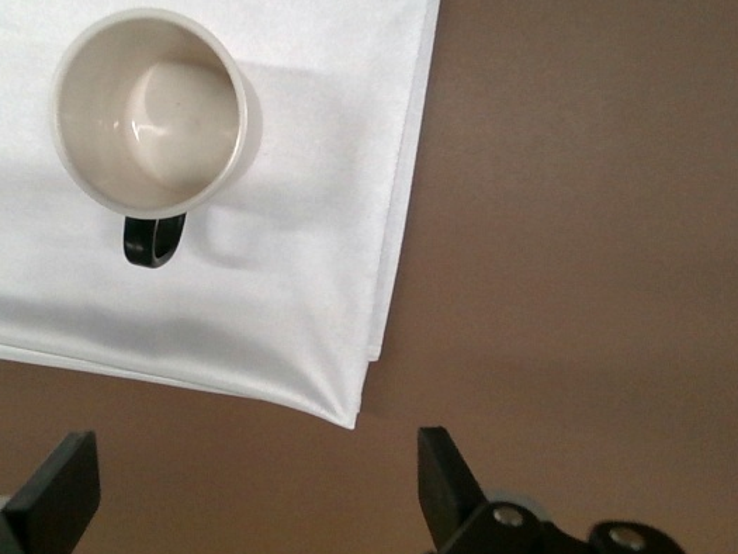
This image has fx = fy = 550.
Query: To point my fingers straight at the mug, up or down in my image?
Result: Up, in the camera frame.
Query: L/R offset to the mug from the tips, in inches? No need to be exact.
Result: Probably 3 inches to the left.
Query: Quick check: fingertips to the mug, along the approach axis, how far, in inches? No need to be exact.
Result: The mug is 7 inches ahead.
